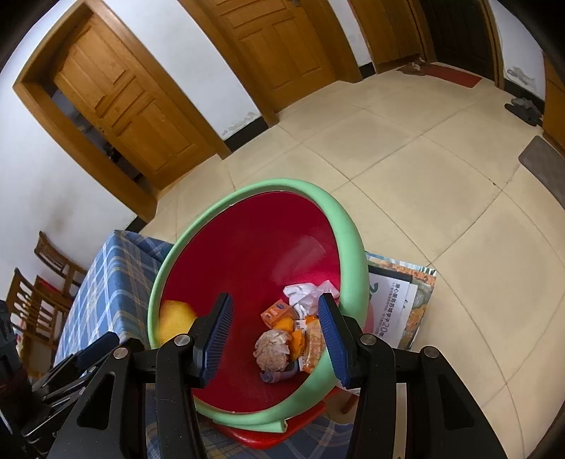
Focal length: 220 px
Which is nearer to us in this shot, the point at (342,108) or the snack wrappers at pixel (311,339)?
[a] the point at (342,108)
[b] the snack wrappers at pixel (311,339)
=> b
Which is nearer to us in this shot, the point at (287,168) or the point at (360,71)?
[a] the point at (360,71)
[b] the point at (287,168)
=> b
Which is nearer to us in this shot, the point at (274,271) or the point at (276,347)?
[a] the point at (276,347)
[b] the point at (274,271)
=> a
Which is nearer to us in this shot, the point at (410,232) or the point at (257,133)?
[a] the point at (410,232)
[b] the point at (257,133)
=> a
